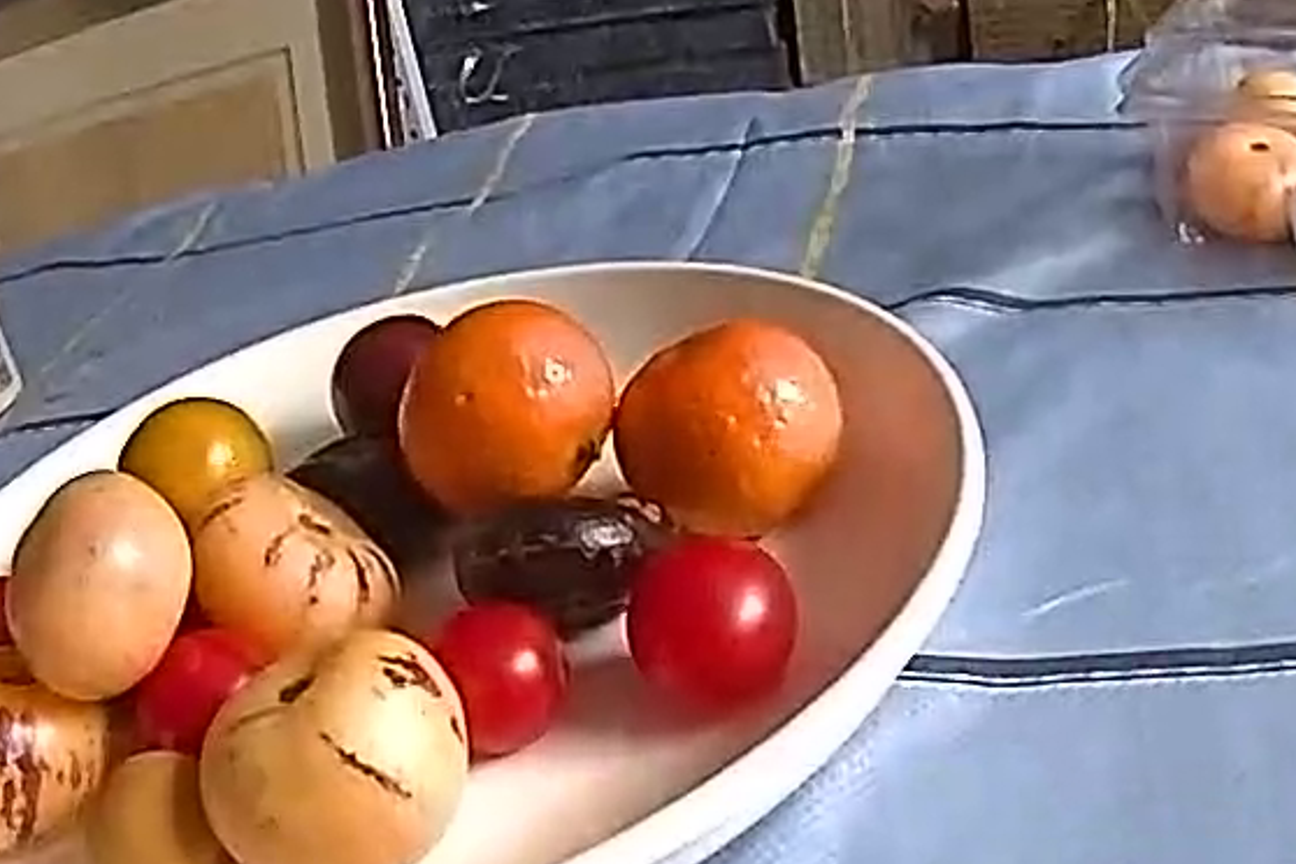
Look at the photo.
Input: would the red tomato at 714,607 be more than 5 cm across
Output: no
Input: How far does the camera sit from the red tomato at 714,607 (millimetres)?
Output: Somewhere near 248 mm.
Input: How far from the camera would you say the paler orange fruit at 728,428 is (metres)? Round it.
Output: Estimated at 0.28 m.
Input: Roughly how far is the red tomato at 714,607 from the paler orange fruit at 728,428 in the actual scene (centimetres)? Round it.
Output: approx 5 cm
